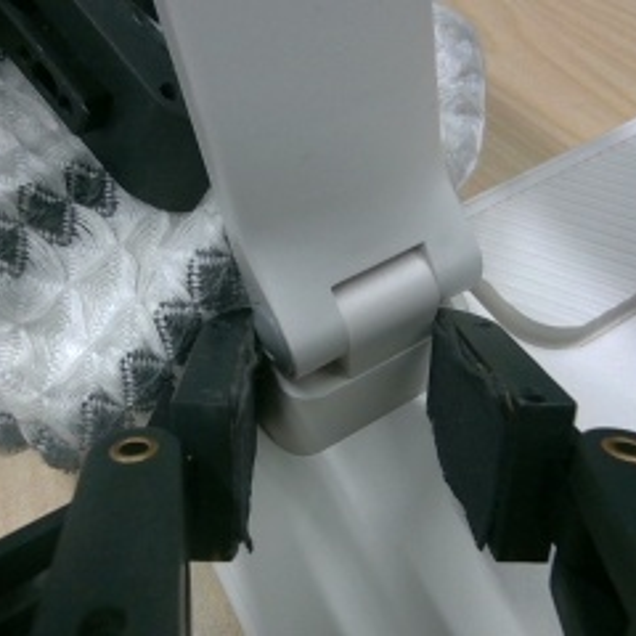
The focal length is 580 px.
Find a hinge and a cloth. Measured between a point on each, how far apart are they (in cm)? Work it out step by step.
Hinge: at (356, 329), depth ≈ 8.5 cm
Cloth: at (22, 250), depth ≈ 9.2 cm
Offset in the image plane ≈ 5.4 cm
Depth offset = 9.2 - 8.5 = 0.7 cm
Distance = sqrt(offset in the image plane^2 + depth offset^2) = sqrt(5.4^2 + 0.7^2) = 5.4 cm
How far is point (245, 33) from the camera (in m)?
0.072
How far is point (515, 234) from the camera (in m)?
0.130
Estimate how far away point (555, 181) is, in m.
0.139
